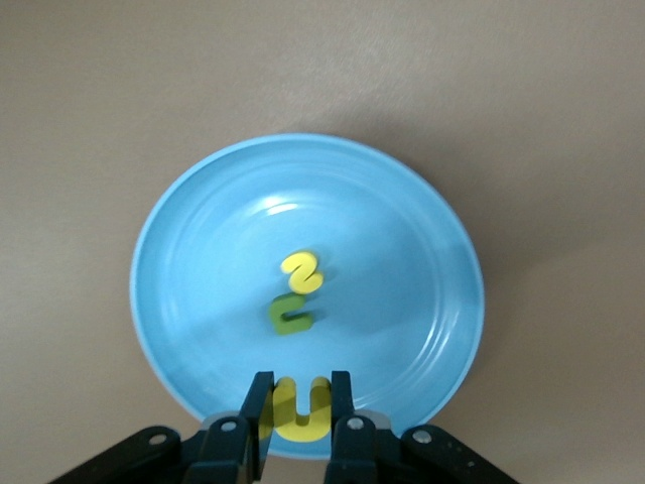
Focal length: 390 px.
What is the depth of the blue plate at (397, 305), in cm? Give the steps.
Real size ≈ 19.1 cm
Edges: (132, 267), (482, 292)
Apparent size = √((482 − 132)² + (292 − 267)²) = 351 px
Distance = focal length × real size / apparent size = 390 × 19.1 / 351 = 21.2 cm
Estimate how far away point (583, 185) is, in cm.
20.8
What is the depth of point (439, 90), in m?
0.200
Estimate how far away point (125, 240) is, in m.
0.238
